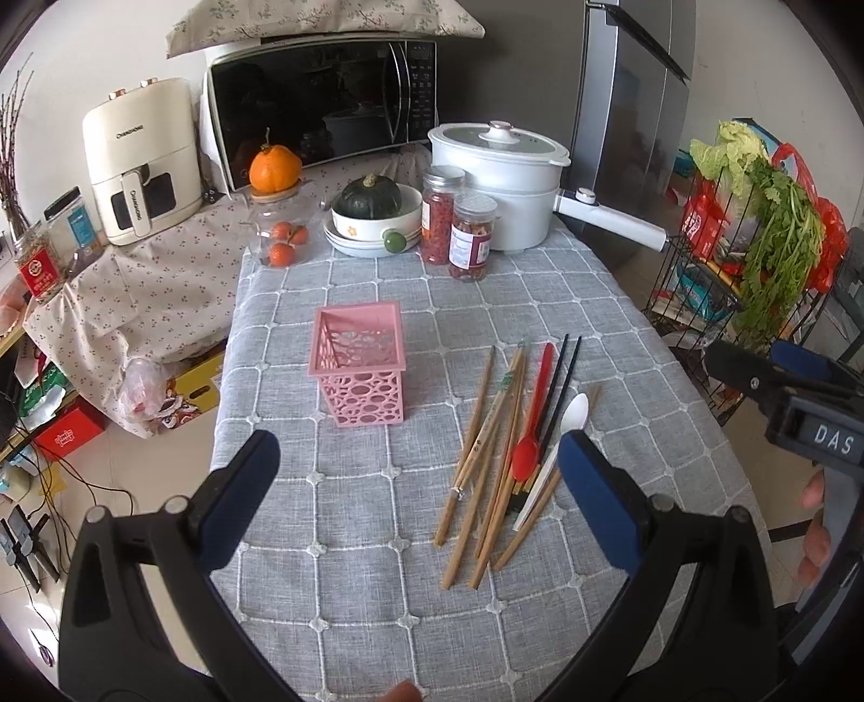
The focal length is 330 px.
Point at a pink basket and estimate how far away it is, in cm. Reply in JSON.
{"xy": [358, 354], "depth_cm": 33.7}
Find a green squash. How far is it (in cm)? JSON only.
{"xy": [373, 196], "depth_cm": 46.6}
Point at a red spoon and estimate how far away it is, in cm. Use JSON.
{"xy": [526, 452], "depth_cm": 28.2}
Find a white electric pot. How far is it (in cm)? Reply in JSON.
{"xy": [508, 164], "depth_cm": 40.1}
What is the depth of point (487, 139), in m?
0.449
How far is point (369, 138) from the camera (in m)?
0.571
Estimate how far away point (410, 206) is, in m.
0.505
